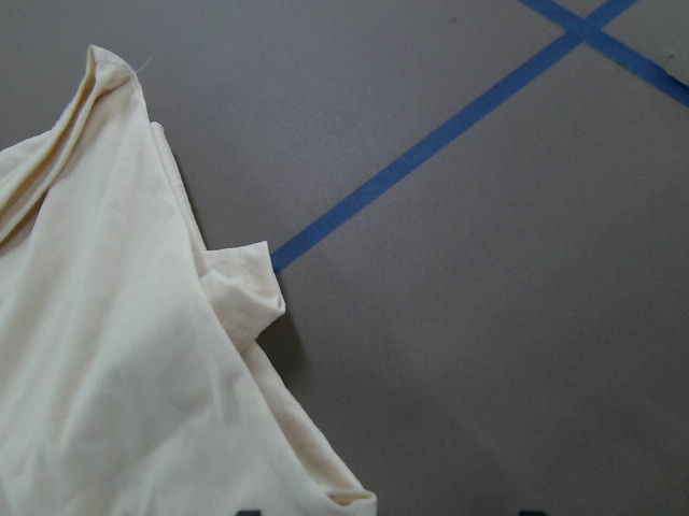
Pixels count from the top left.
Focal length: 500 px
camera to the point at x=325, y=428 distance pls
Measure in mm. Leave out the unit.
186
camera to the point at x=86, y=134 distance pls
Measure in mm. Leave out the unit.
255
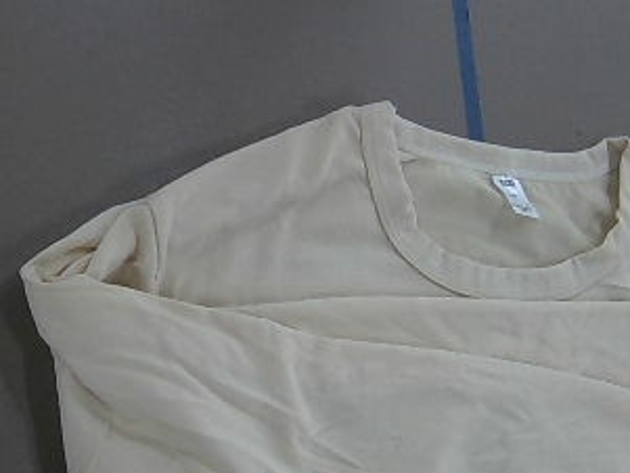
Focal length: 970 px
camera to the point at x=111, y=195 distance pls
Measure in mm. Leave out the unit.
377
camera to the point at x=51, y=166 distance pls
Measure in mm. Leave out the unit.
366
